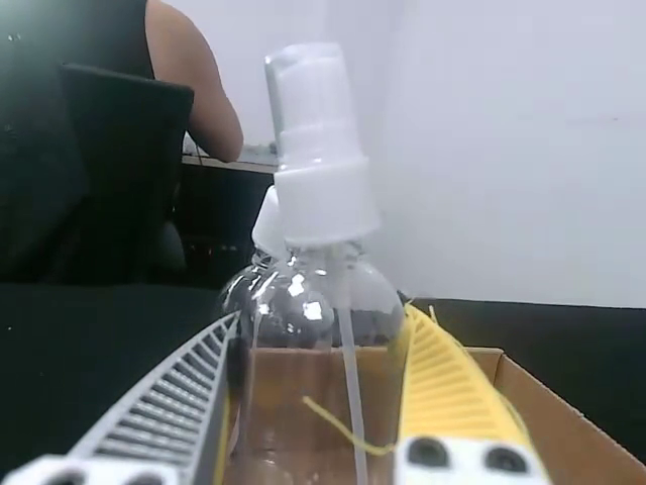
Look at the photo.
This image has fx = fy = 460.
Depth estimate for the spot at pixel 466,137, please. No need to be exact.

Somewhere near 100 centimeters.

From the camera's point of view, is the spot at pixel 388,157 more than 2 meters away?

no

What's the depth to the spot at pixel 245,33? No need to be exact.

I'd say 140 centimeters.

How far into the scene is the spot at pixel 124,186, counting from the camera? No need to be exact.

Close to 54 centimeters.

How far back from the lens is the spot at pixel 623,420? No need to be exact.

About 31 centimeters.

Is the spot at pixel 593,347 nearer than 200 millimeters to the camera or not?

no

